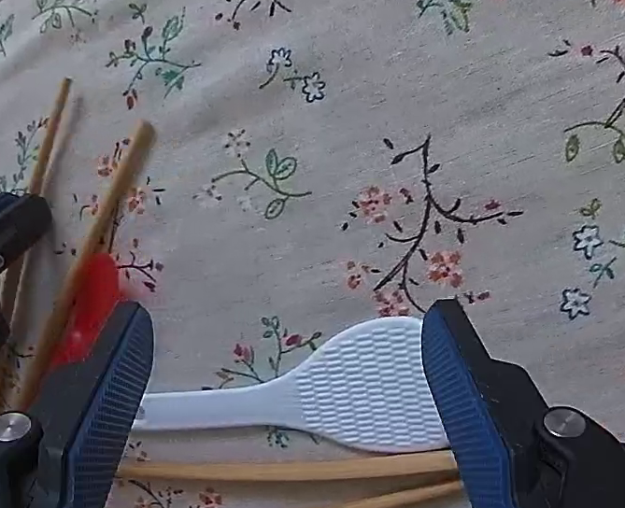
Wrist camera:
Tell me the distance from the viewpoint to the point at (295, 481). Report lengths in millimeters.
Approx. 192 mm.

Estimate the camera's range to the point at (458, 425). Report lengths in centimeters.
Approx. 9.8 cm.

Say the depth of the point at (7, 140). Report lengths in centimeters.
Approx. 23.3 cm.

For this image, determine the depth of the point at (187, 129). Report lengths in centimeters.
Approx. 19.7 cm.

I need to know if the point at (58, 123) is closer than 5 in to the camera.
No.

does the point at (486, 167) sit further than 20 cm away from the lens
No.

